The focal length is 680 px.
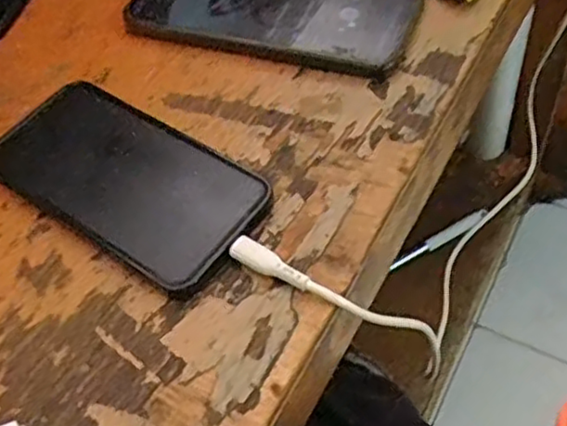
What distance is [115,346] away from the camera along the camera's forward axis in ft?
0.963

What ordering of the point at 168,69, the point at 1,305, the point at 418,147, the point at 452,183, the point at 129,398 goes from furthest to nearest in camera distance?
the point at 452,183 > the point at 168,69 > the point at 418,147 > the point at 1,305 > the point at 129,398

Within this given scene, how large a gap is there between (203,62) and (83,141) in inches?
3.28

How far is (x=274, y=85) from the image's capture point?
37.7 cm

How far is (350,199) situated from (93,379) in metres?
0.141

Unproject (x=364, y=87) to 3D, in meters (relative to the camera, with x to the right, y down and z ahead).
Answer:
(0.044, -0.068, 0.369)

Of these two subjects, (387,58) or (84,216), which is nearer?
(84,216)

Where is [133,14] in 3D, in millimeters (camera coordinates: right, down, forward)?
(-92, -121, 413)

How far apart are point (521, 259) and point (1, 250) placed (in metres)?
0.963

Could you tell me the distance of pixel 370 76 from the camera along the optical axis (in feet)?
1.213

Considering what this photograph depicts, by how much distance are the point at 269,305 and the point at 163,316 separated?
1.85 inches

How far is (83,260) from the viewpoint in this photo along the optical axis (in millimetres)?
322

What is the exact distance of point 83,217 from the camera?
329mm

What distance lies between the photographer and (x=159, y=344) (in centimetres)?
29.3

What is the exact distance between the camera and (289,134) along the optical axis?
0.356 meters

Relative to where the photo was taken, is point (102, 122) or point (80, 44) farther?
point (80, 44)

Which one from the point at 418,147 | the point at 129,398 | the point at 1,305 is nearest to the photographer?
the point at 129,398

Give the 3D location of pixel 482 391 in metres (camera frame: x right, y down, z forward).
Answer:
(0.296, 0.265, 1.022)

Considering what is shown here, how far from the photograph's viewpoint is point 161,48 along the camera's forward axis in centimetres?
40.0

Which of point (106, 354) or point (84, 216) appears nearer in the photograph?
point (106, 354)

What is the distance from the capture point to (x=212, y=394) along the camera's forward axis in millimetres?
278

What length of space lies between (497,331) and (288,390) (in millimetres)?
865

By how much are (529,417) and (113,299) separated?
0.860 m
